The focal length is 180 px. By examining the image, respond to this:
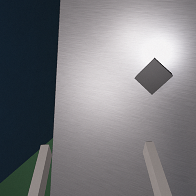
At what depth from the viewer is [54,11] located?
85.8cm

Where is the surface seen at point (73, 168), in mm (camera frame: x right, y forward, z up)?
(-55, 396, -158)

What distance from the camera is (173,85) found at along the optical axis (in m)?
0.287

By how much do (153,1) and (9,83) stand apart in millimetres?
595

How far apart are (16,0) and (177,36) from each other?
1.972 feet

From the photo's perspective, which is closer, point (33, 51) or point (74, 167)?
point (74, 167)

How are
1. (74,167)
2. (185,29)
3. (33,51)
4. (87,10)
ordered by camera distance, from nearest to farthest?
(185,29) → (87,10) → (74,167) → (33,51)

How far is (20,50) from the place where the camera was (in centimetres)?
69.7

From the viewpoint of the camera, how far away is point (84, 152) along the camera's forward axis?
1.230 feet

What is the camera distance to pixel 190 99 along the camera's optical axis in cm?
28.5

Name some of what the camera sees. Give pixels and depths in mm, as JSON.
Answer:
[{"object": "block", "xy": [153, 76], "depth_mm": 263}]

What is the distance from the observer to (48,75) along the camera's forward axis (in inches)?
36.32

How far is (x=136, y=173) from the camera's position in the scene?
0.350 metres

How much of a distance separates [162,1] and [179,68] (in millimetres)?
100

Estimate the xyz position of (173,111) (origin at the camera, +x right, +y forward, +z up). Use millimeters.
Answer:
(124, 297, -22)

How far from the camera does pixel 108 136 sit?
347 mm

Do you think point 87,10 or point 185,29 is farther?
point 87,10

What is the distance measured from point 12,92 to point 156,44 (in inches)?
24.01
